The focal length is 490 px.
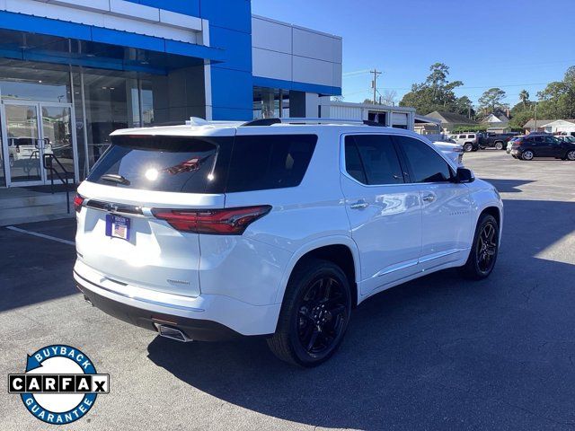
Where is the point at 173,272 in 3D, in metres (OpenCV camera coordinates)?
(-0.74, 0.37, 3.23)

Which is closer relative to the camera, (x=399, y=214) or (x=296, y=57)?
(x=399, y=214)

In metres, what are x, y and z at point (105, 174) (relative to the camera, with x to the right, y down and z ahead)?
(-1.41, -0.32, 3.84)

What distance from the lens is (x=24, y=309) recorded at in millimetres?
5059

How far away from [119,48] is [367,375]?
35.4 feet

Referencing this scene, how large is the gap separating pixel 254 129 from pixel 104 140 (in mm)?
14211

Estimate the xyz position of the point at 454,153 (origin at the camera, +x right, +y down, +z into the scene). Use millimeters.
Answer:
(5308, -1989, 15750)

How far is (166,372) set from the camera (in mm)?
3795

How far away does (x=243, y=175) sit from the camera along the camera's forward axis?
3.32 m

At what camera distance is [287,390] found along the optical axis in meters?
3.53

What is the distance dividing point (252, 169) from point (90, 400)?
1.93 m

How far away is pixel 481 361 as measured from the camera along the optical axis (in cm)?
394

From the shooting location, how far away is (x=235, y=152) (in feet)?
11.0

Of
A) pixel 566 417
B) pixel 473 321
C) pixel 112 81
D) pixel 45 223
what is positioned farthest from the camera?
pixel 112 81

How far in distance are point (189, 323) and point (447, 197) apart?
10.7 feet

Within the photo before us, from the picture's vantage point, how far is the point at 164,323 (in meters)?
3.29

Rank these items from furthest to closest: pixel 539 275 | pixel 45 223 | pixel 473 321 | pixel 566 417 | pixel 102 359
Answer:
pixel 45 223, pixel 539 275, pixel 473 321, pixel 102 359, pixel 566 417

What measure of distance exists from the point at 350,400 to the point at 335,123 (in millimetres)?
2362

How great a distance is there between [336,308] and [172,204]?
163cm

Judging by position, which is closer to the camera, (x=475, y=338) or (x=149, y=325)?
(x=149, y=325)

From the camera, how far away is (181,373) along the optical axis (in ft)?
12.4

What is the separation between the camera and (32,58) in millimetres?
12625

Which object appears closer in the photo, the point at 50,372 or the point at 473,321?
the point at 50,372
